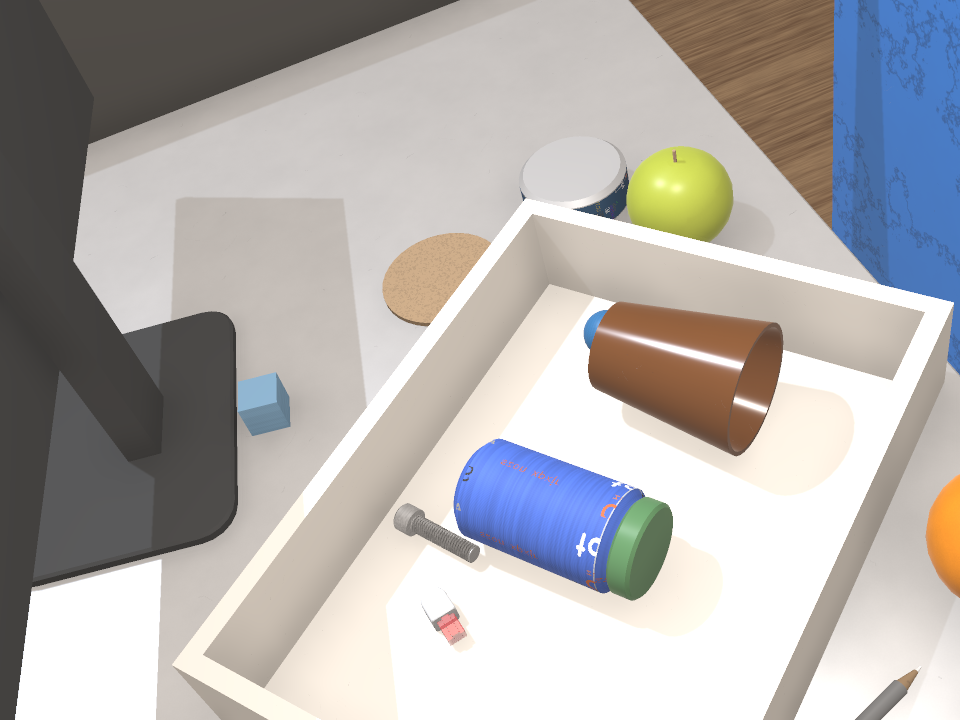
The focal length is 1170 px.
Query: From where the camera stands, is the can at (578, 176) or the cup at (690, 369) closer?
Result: The cup.
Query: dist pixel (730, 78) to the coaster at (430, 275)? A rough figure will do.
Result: About 140 cm.
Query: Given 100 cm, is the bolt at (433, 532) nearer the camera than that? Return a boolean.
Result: True
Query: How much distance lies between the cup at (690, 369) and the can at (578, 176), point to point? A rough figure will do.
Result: About 26 cm.
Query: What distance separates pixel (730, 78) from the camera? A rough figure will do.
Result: About 215 cm.
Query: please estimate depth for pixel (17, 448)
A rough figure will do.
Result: About 69 cm.
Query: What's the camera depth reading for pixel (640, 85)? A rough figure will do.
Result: About 102 cm.
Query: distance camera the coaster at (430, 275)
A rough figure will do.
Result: About 92 cm.
